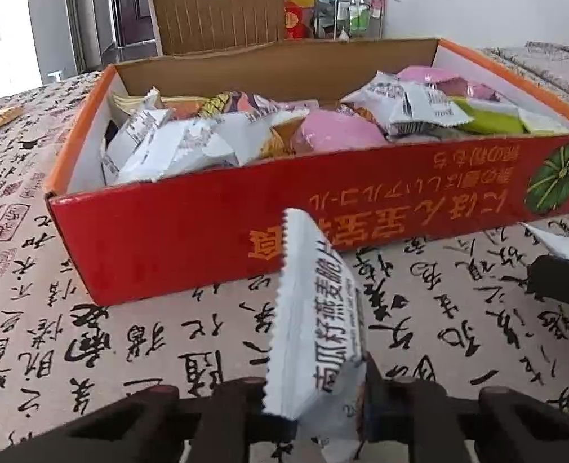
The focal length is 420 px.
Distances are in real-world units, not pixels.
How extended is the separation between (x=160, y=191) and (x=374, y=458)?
0.136 m

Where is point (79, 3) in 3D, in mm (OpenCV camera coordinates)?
(-1873, -2034, 3035)

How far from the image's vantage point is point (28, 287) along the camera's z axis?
0.721ft

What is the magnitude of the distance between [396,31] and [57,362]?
1.992m

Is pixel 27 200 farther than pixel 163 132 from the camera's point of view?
Yes

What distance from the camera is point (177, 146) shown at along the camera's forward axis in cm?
15.9

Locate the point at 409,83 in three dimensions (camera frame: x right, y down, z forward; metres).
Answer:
(0.076, -0.094, 0.245)

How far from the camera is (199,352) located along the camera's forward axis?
18.4cm

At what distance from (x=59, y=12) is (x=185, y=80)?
10.142 feet

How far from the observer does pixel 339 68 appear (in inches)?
15.21

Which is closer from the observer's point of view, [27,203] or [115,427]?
[115,427]

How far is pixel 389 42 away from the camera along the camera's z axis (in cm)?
37.8

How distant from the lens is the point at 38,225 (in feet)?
0.882

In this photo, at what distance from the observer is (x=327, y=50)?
0.372 meters

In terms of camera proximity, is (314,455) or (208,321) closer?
(314,455)

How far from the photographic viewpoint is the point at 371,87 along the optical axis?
25.9 centimetres

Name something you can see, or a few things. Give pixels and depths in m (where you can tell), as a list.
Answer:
- white snack packet [315, 325]
- red cardboard box [226, 241]: 0.198 m
- table [57, 332]: 0.193 m

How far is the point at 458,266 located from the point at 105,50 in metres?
4.387
